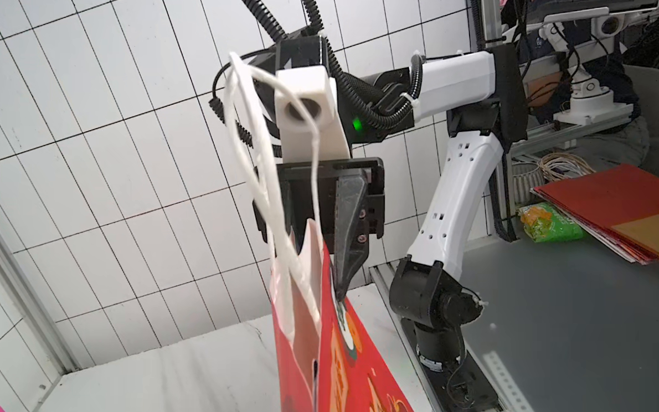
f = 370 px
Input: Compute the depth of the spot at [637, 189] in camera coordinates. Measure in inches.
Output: 28.9
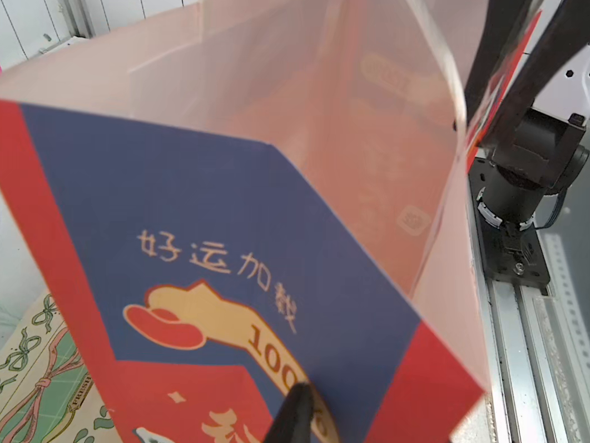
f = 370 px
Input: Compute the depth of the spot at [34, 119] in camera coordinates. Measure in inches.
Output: 3.2
